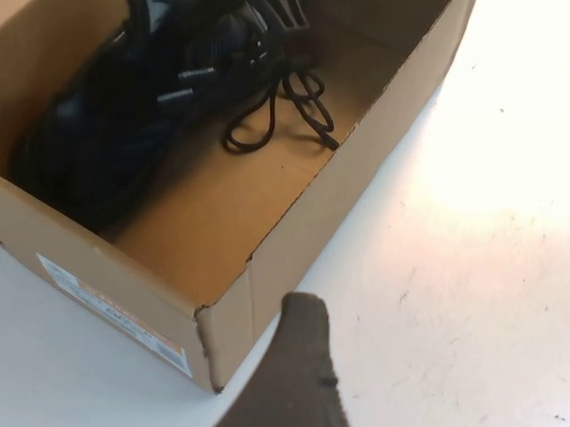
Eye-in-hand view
quick check: the surface at (462, 233) or the shoe box at (295, 250) closer to cam? Use a full sentence. Between the surface at (462, 233) and the shoe box at (295, 250), the lens is nearest to the shoe box at (295, 250).
quick check: the surface at (253, 266) or the surface at (16, 83) closer to cam? Use a full sentence. Between the surface at (253, 266) and the surface at (16, 83), the lens is nearest to the surface at (253, 266).
quick check: the surface at (229, 118) or the surface at (21, 25) closer to cam? Use a full sentence. Between the surface at (229, 118) and the surface at (21, 25), the lens is nearest to the surface at (21, 25).
quick check: the surface at (229, 183) or the surface at (359, 150) closer to cam? Use a full sentence. Between the surface at (229, 183) and the surface at (359, 150), the lens is nearest to the surface at (359, 150).
